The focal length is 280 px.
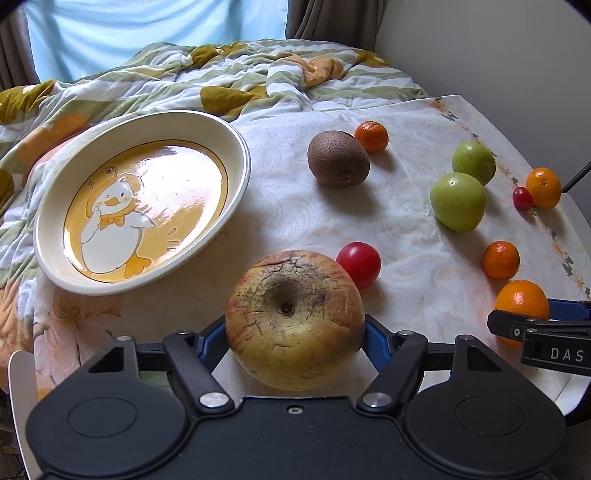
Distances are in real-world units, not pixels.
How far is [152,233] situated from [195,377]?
15.0 centimetres

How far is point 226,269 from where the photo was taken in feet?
0.606

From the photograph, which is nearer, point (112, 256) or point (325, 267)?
point (325, 267)

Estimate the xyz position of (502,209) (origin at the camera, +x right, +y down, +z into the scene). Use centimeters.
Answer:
(24.2, -5.7, 25.2)

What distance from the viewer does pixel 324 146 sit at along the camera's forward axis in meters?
0.208

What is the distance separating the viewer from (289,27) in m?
1.014

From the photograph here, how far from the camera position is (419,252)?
207 millimetres

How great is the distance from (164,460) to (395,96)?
92.0 centimetres

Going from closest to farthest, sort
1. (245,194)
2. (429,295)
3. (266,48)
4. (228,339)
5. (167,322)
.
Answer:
(228,339), (167,322), (429,295), (245,194), (266,48)

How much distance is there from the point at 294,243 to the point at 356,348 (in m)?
0.103

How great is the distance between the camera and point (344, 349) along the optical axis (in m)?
0.108

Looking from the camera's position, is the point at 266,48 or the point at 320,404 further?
the point at 266,48

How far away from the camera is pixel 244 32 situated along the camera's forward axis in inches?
40.43

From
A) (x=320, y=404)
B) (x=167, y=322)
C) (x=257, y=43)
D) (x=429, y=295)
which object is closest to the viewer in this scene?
(x=320, y=404)

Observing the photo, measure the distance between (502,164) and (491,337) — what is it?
0.935 ft

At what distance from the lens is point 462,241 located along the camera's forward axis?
21.8 centimetres

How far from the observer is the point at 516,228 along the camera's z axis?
0.241 m

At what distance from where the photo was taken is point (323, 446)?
0.047 meters

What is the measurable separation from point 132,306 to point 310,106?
2.031 feet

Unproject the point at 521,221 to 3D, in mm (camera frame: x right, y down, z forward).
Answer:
(274, -45, 249)

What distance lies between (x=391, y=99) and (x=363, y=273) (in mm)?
760

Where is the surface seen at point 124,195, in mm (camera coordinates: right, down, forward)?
(-149, -55, 203)

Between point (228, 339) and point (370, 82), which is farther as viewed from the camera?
point (370, 82)
